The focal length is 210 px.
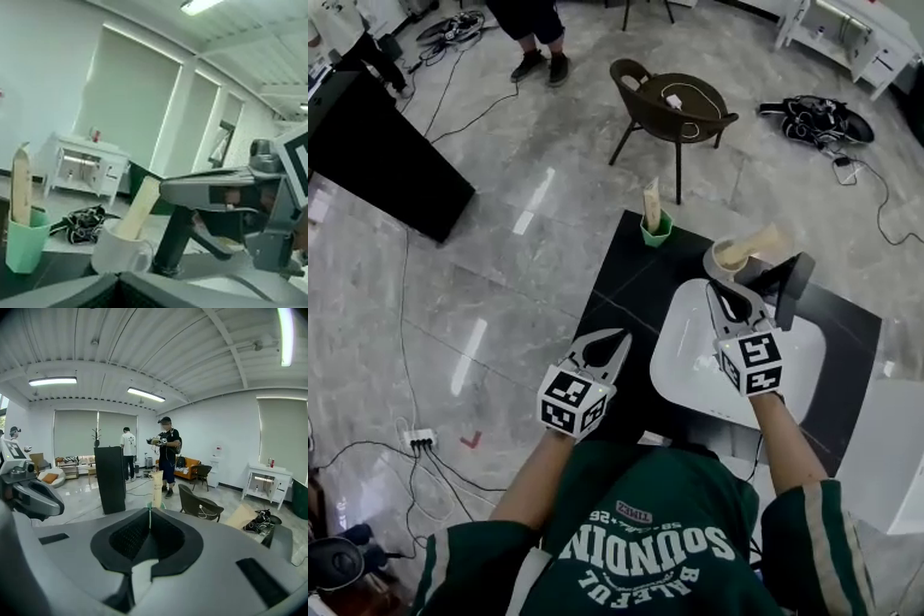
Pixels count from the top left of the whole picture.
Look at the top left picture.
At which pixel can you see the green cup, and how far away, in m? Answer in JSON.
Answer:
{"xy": [27, 240], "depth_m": 0.269}

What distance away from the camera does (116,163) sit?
2898mm

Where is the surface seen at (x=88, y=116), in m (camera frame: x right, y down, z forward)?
(-0.989, -0.582, 3.170)

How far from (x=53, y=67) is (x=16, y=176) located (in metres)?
2.97

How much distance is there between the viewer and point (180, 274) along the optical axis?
1.503 feet

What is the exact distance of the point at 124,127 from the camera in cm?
353.6

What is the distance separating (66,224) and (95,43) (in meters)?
2.64

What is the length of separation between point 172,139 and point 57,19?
2719 mm

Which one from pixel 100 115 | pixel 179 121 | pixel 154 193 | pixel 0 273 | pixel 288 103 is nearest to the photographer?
pixel 0 273

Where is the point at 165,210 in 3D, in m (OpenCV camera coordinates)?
(0.194, 0.897, 3.349)

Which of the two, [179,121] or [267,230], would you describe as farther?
[179,121]

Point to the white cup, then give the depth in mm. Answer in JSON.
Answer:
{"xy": [114, 256], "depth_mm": 344}

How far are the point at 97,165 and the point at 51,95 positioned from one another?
1.19 meters

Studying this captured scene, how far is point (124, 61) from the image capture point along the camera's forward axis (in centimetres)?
330.4

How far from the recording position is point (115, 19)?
3047 millimetres

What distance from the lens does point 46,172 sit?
286.5 cm

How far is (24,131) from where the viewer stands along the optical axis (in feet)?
8.60

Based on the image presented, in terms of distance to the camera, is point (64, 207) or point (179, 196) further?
point (64, 207)

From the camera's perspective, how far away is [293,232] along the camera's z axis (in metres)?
0.20
